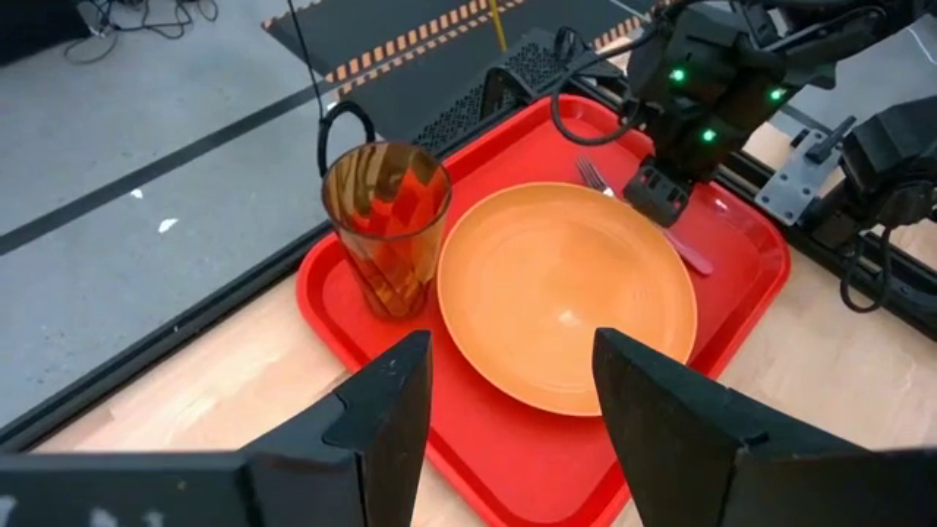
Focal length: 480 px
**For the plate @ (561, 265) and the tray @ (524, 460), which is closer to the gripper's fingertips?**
the tray

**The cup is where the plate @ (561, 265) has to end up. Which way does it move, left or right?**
left

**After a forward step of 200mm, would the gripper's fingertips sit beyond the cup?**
nope

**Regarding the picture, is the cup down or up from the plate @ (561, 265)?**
up

